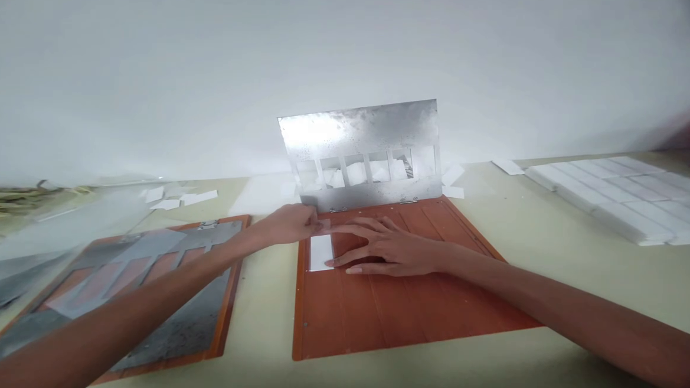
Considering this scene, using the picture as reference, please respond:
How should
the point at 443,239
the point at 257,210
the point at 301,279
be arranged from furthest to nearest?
the point at 257,210 → the point at 443,239 → the point at 301,279

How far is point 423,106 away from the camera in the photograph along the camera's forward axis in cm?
32.9

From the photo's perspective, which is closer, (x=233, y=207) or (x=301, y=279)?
(x=301, y=279)

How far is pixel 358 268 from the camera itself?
0.260m

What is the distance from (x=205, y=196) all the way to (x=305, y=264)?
39.0cm

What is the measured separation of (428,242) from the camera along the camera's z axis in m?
0.262

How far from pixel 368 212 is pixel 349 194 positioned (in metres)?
0.061

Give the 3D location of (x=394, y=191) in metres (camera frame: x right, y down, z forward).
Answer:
(0.102, -0.007, 0.380)

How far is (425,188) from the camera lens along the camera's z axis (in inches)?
14.93

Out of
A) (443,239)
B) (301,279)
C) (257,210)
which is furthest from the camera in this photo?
(257,210)

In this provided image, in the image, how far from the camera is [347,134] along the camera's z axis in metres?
0.336

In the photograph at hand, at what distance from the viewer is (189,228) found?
379mm

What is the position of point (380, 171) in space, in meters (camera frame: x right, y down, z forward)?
(0.075, -0.063, 0.392)

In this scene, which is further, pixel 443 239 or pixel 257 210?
pixel 257 210

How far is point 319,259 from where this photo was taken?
0.301 meters

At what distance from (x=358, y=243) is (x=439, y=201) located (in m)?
0.206

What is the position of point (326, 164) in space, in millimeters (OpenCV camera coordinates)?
(-45, -95, 445)

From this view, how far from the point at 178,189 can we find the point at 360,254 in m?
0.565

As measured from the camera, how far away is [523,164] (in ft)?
1.598

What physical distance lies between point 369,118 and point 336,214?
24.5 cm

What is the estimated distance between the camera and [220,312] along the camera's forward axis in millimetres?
249

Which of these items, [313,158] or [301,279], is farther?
[313,158]

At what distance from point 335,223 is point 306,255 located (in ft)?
0.302
